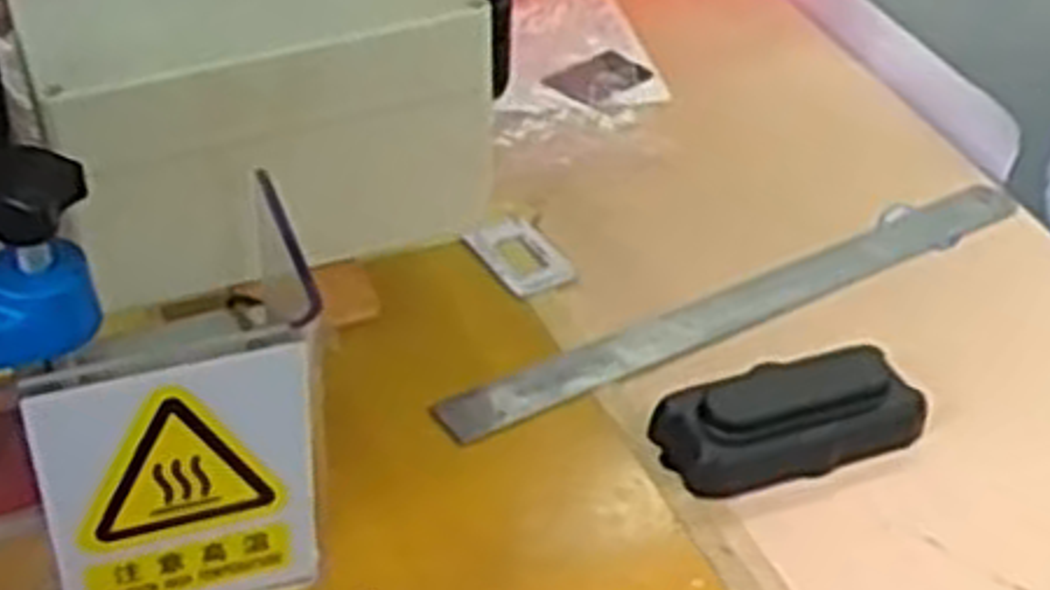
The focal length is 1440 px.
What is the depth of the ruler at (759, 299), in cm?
66.2
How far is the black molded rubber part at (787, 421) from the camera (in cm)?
59.1
